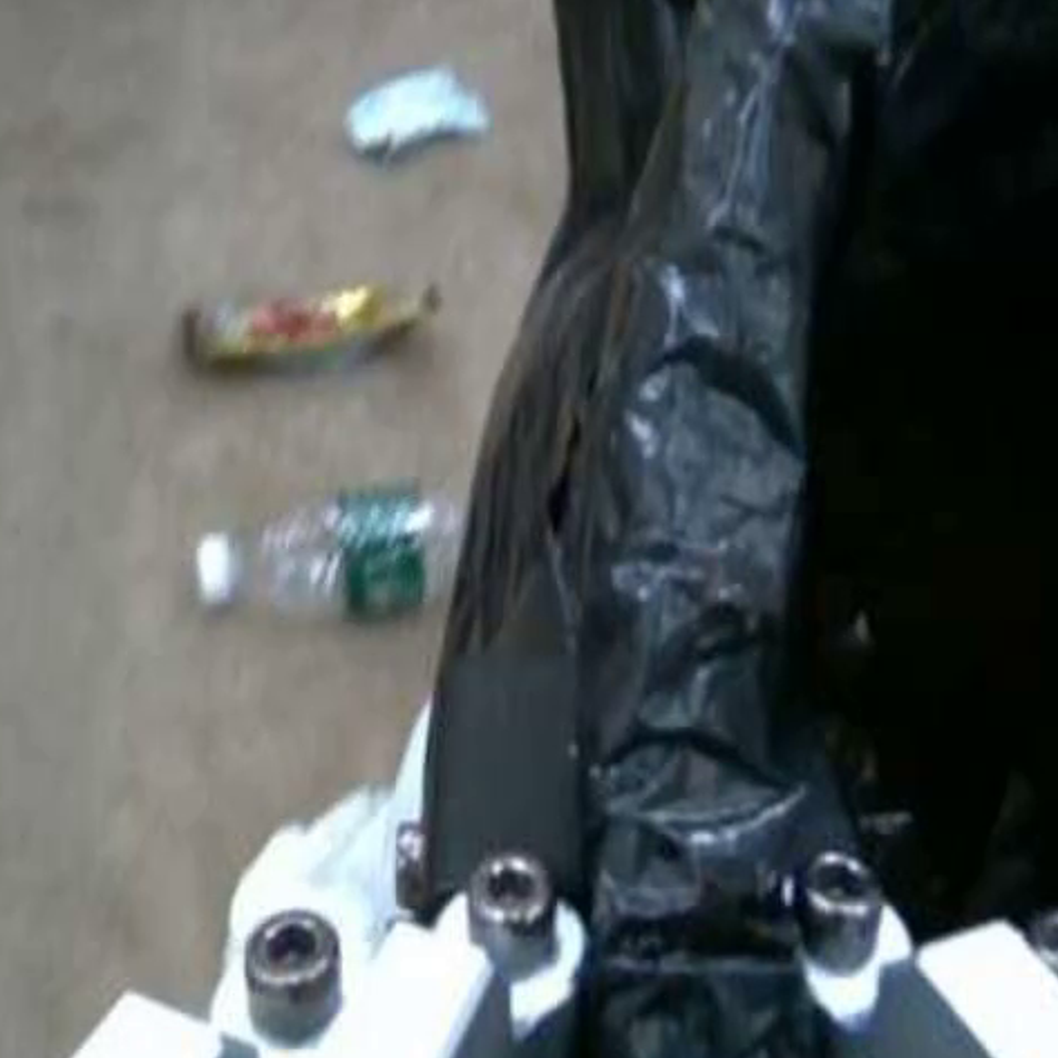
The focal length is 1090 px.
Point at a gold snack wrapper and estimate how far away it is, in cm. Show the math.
Position in the image: (350, 320)
Endpoints: (187, 344), (429, 314)
Size in the image = √((429 − 187)² + (344 − 314)²) = 244 px
Real size ≈ 18.8 cm
Distance = focal length × real size ÷ size in the image = 1090 × 18.8 ÷ 244 = 84.0 cm
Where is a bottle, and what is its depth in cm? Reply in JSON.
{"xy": [365, 555], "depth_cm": 69.8}
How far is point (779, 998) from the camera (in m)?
0.092
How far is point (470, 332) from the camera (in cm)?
91.0
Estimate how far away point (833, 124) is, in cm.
12.2
